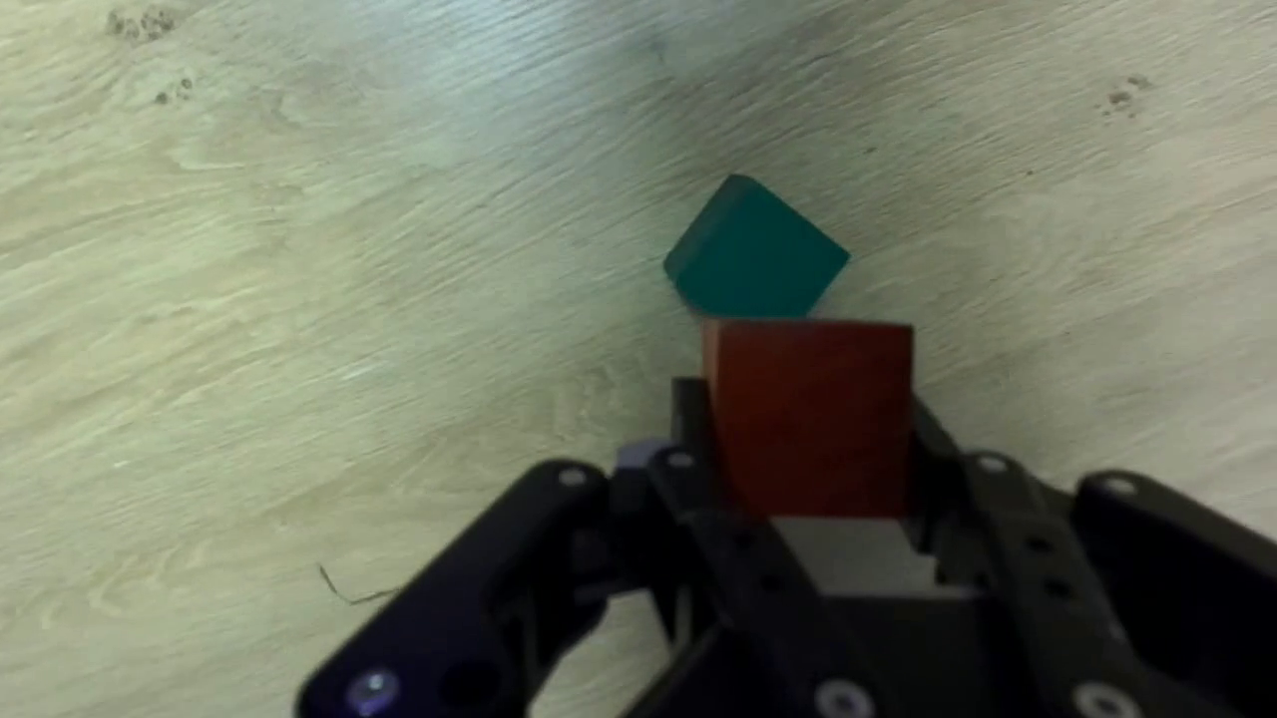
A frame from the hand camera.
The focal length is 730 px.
Q: Discarding the one that sits lower in the picture, which of the red block at (809, 377) or the green block at (755, 262) is kept?
A: the green block
Q: Trimming the image from the bottom edge upward, which of the red block at (809, 377) or the green block at (755, 262) stays visible longer?
A: the green block
